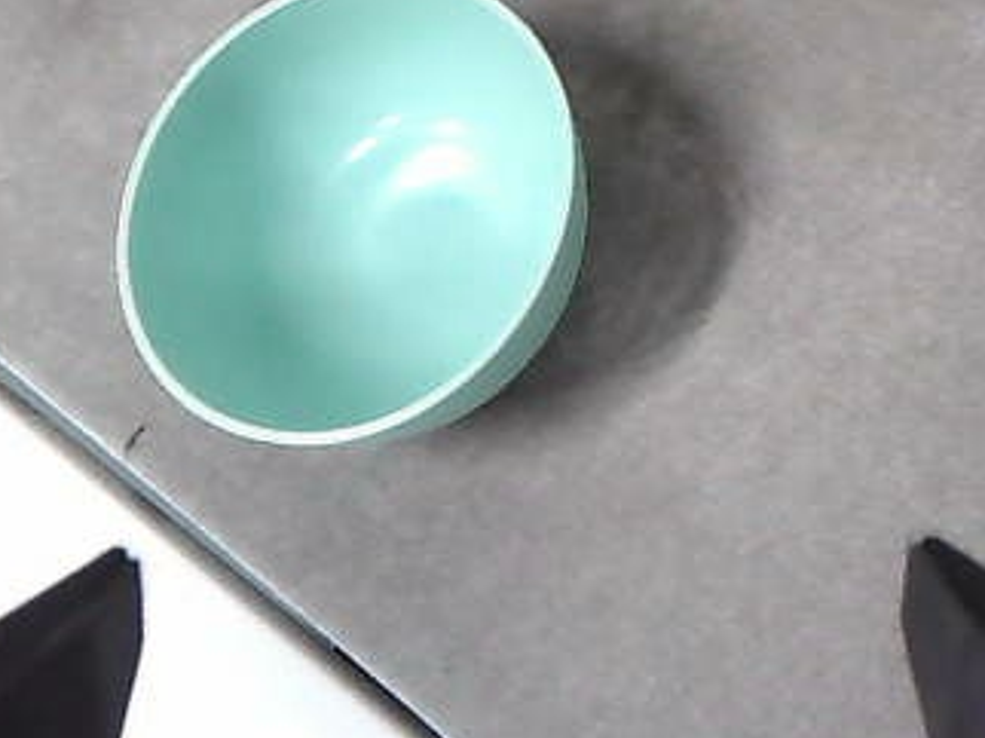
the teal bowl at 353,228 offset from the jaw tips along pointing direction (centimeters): 25
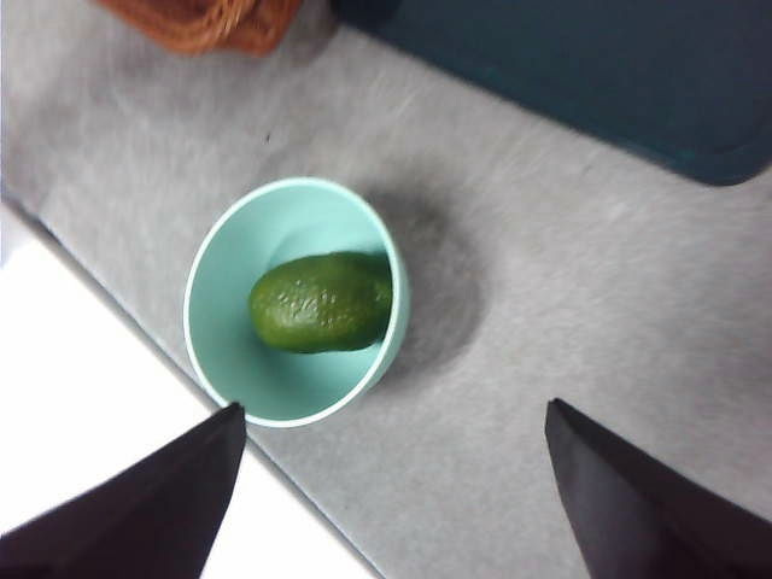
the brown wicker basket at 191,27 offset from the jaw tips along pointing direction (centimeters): 24
